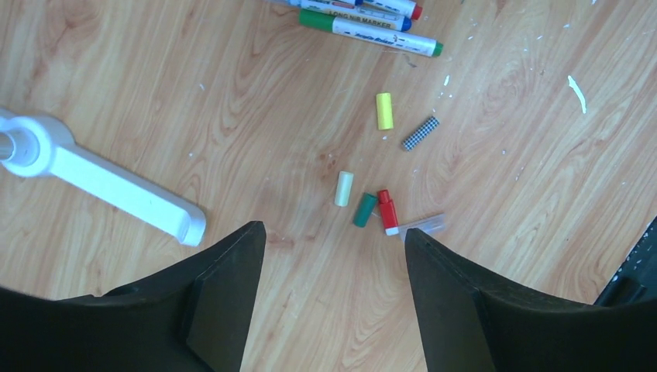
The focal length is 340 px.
Compared with the fingertips, the green cap near column 370, row 201 sits off to the side by 31 mm to the right.
Relative to my fingers, the yellow cap near column 384, row 100 is on my right.
The fingertips would draw level with the green cap near column 370, row 201 after a forward move of 102 mm.
The approach depth from the fingertips to the yellow cap near column 384, row 100 is about 158 mm.
